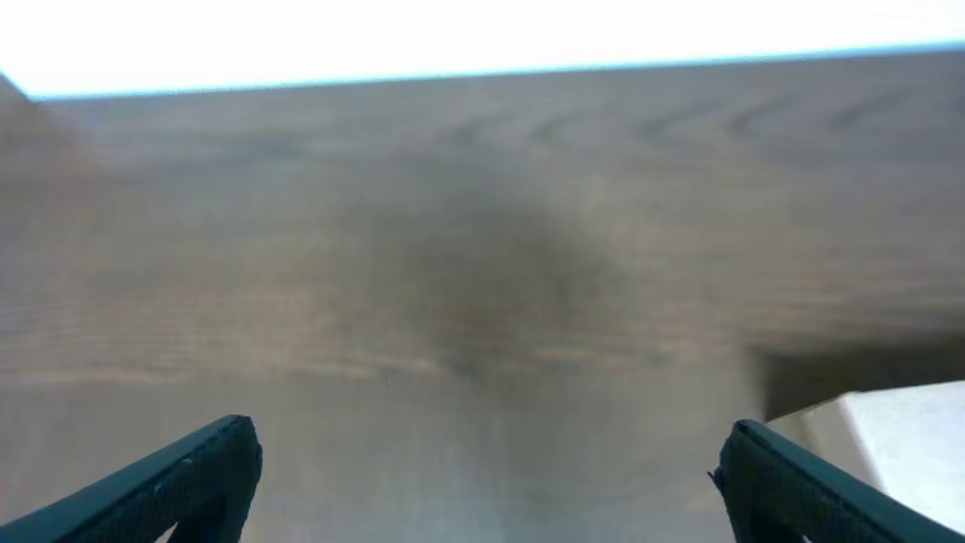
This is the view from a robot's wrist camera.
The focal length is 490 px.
> So is the container at pixel column 890, row 427 left of the fingers, or right of them? Answer in a sentence.
To center on the container at pixel column 890, row 427, the arm must translate right.
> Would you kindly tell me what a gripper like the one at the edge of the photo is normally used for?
Grasping and holding objects
> Would a 200 millimeters advance of the TCP along its approach vector fall short of the container at pixel column 890, row 427? True or false?
False.
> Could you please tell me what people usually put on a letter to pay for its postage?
A postage stamp
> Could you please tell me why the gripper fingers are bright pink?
They aren't pink; they're dark, nearly black.
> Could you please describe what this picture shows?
Two dark gripper fingers reach over a blurry brown wood-grain surface, with a white box-like object at the lower right and a bright white area along the top.
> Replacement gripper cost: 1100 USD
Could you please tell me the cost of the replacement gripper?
1100 USD
